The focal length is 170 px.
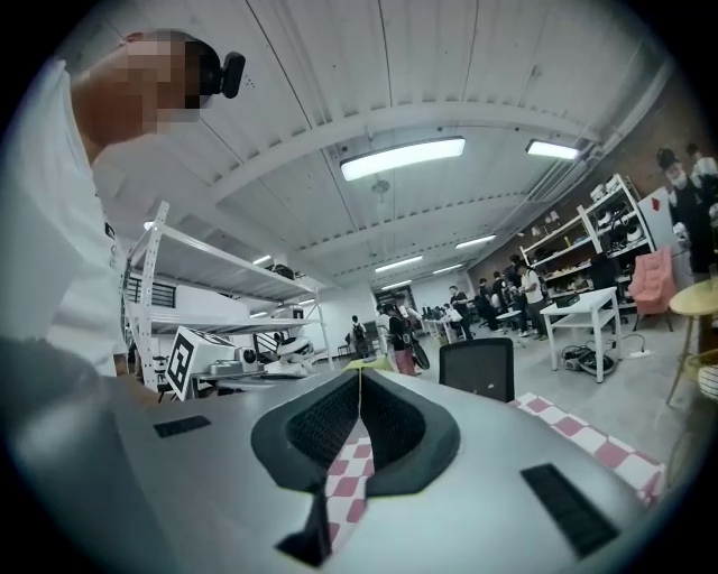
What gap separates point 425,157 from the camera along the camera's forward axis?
1.293m

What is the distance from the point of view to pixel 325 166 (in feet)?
5.172

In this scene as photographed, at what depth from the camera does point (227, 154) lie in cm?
106.0

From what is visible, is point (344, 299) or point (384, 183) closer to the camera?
point (384, 183)

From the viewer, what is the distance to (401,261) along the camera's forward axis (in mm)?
3991

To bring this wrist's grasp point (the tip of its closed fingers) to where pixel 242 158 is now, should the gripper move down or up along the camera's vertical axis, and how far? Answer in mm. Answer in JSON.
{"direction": "up", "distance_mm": 1251}

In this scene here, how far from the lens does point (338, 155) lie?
1476 mm

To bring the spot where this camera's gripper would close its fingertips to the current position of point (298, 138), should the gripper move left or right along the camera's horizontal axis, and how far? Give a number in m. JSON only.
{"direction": "left", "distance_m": 0.522}

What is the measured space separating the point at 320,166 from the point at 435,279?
4.293m

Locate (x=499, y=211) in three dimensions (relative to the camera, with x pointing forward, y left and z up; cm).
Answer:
(309.2, -323.7, 174.4)

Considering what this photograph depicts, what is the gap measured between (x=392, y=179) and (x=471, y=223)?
9.012 feet

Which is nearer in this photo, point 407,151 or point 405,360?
point 407,151

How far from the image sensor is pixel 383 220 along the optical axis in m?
2.765

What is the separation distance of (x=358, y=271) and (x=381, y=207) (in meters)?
2.212

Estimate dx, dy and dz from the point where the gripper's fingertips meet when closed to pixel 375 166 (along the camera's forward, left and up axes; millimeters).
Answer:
(1221, -142, 1124)

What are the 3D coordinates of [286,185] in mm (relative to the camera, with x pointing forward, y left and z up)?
(1676, 834, 1148)

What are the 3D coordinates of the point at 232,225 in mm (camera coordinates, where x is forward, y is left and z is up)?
(1697, 1529, 728)

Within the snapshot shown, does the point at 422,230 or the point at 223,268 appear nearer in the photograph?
the point at 223,268

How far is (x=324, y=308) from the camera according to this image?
4863 mm

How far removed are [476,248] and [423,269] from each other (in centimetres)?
176.5

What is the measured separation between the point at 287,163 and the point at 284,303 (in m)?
1.835

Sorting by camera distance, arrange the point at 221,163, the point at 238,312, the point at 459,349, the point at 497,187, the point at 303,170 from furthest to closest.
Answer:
the point at 238,312, the point at 497,187, the point at 303,170, the point at 221,163, the point at 459,349

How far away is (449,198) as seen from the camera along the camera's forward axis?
8.398ft

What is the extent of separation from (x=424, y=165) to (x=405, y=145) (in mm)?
826

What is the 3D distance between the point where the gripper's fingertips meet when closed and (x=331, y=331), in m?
4.919

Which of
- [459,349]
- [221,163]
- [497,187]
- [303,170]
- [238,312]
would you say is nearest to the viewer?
[459,349]

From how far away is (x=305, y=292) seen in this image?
2169mm
